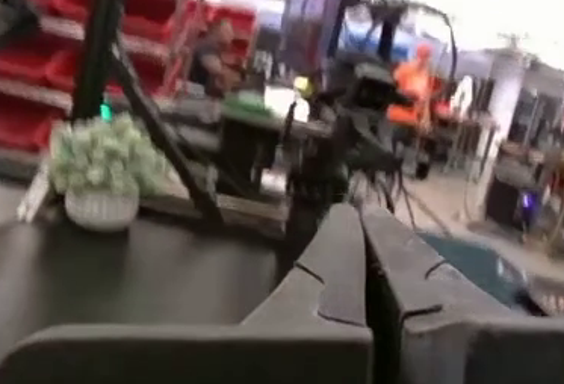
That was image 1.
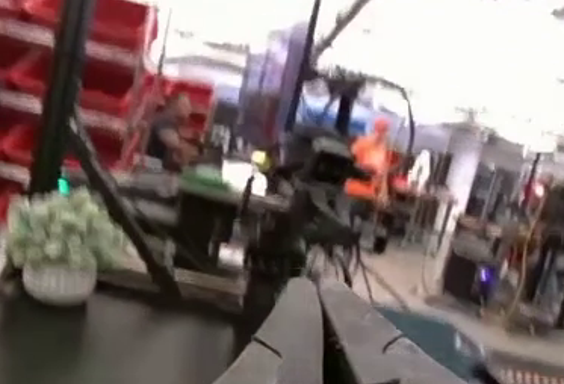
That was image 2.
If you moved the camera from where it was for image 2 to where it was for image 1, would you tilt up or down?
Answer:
down
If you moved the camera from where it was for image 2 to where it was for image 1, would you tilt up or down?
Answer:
down
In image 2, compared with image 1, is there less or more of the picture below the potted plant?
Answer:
less
